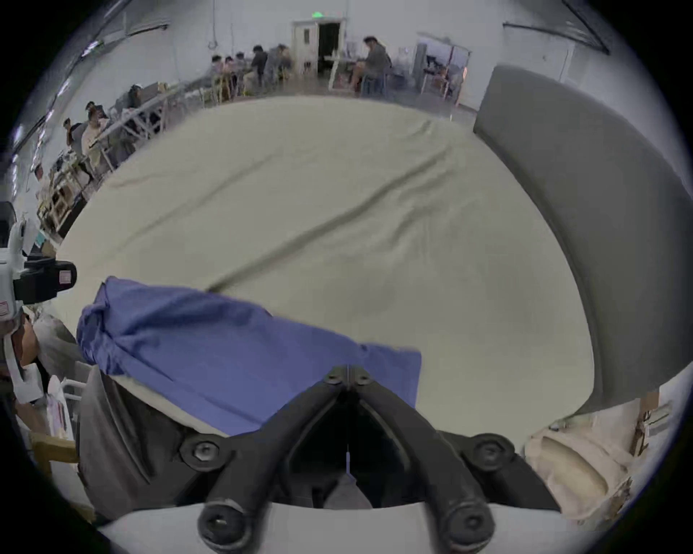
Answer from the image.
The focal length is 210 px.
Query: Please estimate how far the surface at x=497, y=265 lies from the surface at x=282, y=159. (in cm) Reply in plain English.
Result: The surface at x=282, y=159 lies at a distance from the surface at x=497, y=265 of about 53.5cm.
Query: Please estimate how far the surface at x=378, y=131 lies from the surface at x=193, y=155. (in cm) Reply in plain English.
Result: The surface at x=193, y=155 lies at a distance from the surface at x=378, y=131 of about 62.5cm.
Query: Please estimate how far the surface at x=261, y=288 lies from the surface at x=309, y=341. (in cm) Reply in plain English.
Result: The surface at x=309, y=341 lies at a distance from the surface at x=261, y=288 of about 9.9cm.
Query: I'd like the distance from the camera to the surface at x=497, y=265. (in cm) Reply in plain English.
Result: In camera coordinates, the surface at x=497, y=265 has a depth of 32.4cm.
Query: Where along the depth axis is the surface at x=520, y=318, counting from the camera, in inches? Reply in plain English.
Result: In this image, the depth of the surface at x=520, y=318 is roughly 10.6in.
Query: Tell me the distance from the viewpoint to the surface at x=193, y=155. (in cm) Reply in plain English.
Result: The surface at x=193, y=155 lies at roughly 46.3cm from the camera.
